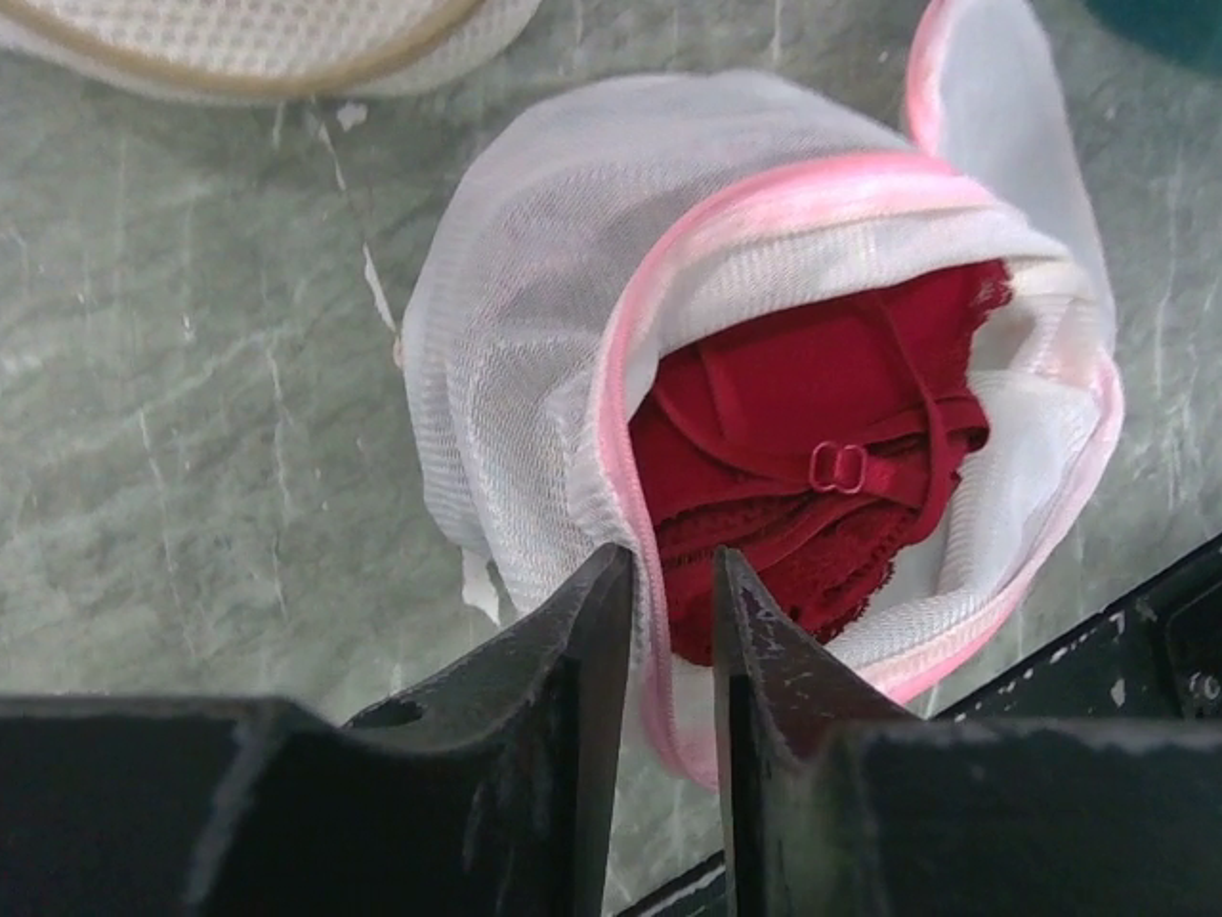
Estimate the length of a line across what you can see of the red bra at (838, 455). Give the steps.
Physical size ≈ 6.9 cm
Opposite edges: (809, 304), (868, 602)
Apparent size = √((868 − 809)² + (602 − 304)²) = 304 px
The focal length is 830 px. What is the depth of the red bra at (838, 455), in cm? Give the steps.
Distance = focal length × physical size ÷ apparent size = 830 × 6.9 ÷ 304 = 18.8 cm
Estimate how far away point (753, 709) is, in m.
0.08
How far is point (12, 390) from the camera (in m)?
0.20
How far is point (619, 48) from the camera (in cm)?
27.1
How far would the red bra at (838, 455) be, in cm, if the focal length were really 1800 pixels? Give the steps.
Distance = focal length × physical size ÷ apparent size = 1800 × 6.9 ÷ 304 = 40.9 cm
